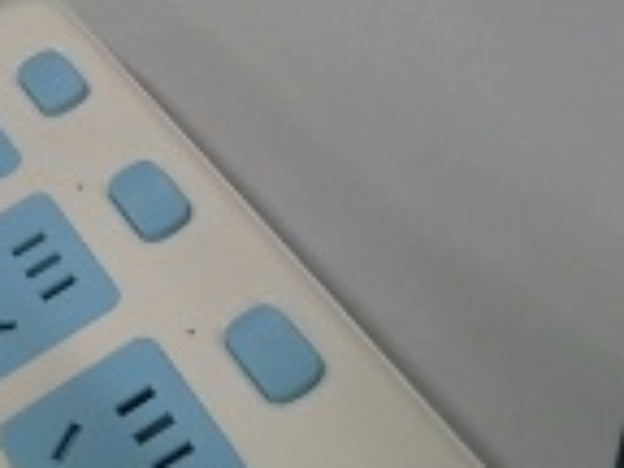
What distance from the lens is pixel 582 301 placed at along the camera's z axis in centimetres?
20.8

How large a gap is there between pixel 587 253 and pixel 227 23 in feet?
0.348

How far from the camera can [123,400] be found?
0.546 feet

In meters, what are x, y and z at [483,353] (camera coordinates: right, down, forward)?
(0.033, 0.024, 0.202)

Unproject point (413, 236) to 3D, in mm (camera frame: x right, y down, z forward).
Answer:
(21, 0, 218)

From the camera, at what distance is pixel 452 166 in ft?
0.745

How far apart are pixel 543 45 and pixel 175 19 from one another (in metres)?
0.092

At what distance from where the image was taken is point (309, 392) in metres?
0.168

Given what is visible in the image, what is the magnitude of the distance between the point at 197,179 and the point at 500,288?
0.219 ft

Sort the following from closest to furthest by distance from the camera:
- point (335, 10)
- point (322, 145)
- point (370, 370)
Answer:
point (370, 370)
point (322, 145)
point (335, 10)

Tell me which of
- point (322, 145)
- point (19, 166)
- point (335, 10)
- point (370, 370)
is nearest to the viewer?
point (370, 370)

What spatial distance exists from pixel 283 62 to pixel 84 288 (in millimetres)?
94

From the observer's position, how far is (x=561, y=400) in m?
0.197

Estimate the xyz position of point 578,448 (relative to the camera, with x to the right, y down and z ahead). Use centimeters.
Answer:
(4.7, 4.0, 19.2)

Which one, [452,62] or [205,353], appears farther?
[452,62]

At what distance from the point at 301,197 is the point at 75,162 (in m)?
0.055

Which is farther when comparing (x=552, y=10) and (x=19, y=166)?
(x=552, y=10)

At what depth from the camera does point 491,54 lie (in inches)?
9.61

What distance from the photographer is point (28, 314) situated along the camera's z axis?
17.6 centimetres

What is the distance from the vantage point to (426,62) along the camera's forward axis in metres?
0.244

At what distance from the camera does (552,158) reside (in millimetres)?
227

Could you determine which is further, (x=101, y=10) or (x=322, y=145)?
(x=101, y=10)
